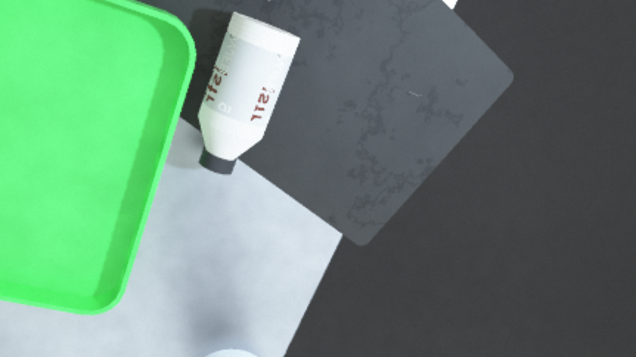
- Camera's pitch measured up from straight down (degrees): 27
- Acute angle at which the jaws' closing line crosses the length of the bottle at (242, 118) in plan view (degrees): 69
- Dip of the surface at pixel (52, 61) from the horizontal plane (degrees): 0
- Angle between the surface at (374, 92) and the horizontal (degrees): 0
